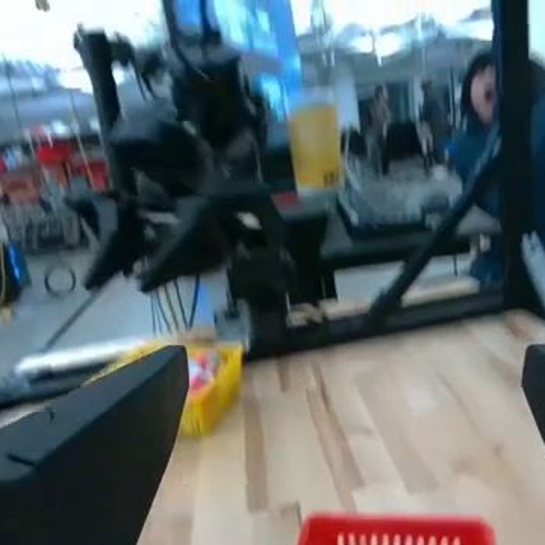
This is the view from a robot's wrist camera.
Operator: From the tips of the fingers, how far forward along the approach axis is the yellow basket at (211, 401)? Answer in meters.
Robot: About 0.346 meters
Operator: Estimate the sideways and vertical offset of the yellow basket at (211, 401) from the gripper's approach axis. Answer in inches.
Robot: Left 4.8 inches, then down 9.7 inches
